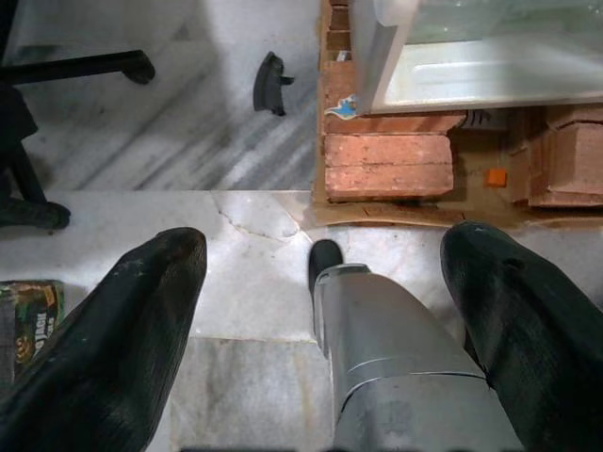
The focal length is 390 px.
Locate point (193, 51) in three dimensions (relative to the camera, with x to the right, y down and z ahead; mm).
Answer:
(-219, -348, 762)

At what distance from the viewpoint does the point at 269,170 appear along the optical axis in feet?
2.392

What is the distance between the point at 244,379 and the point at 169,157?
17.38 inches

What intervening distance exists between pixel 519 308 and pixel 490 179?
69.3 centimetres

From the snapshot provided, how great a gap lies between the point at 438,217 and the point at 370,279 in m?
0.370

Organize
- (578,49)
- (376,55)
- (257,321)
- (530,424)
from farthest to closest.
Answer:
(257,321) > (578,49) > (376,55) > (530,424)

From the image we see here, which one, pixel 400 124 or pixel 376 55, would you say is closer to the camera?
pixel 376 55

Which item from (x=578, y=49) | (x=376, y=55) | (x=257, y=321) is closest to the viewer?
(x=376, y=55)

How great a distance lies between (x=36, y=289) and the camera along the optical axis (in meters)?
0.652

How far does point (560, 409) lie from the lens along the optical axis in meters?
0.061

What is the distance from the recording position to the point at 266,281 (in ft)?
2.309

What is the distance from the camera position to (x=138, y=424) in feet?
0.216

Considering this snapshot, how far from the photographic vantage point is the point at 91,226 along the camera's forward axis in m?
0.730

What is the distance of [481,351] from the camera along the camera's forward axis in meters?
0.081

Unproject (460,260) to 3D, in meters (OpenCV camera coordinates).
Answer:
(0.038, 0.008, 0.091)

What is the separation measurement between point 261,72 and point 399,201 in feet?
1.197

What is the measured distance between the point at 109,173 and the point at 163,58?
0.833 ft

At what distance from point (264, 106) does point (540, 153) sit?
1.591 feet

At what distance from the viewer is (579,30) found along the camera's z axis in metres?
0.477

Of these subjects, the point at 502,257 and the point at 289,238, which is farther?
the point at 289,238

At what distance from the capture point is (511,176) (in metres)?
0.674

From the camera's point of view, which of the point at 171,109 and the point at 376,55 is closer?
the point at 376,55

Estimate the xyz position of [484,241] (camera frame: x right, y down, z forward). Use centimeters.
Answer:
(4.0, 0.4, 8.5)
